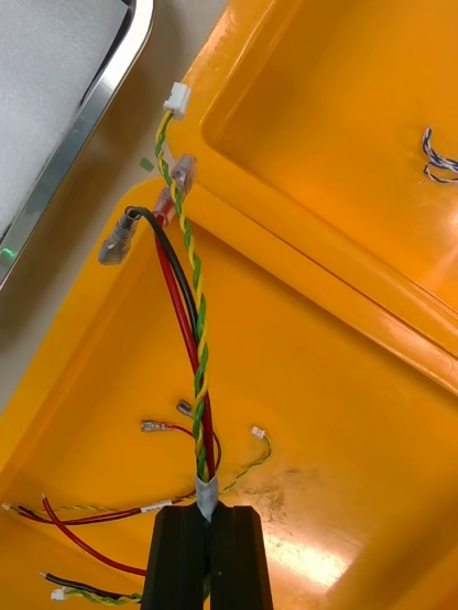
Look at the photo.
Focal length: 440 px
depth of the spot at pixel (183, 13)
9.1 inches
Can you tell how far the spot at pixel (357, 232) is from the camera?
10.3 inches
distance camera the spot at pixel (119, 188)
10.1 inches
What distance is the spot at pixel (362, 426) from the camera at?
11.6 inches
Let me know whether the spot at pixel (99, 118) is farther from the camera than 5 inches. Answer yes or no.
Yes
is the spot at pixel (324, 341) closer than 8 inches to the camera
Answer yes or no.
No
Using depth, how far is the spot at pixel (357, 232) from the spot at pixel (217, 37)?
5.3 inches
